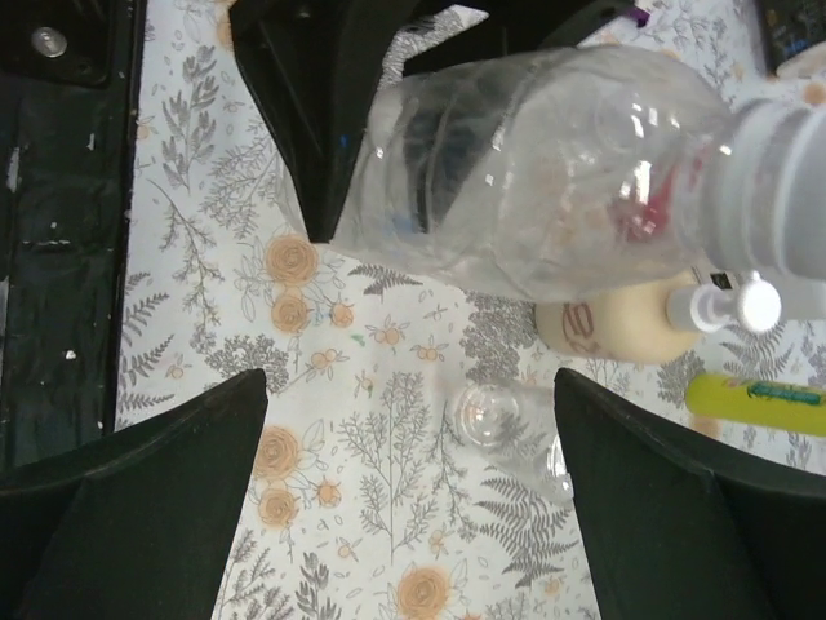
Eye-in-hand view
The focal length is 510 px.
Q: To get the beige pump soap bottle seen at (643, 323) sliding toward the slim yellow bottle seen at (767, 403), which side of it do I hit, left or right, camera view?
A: left
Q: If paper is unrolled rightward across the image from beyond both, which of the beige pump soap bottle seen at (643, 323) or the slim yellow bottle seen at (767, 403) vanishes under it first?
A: the beige pump soap bottle
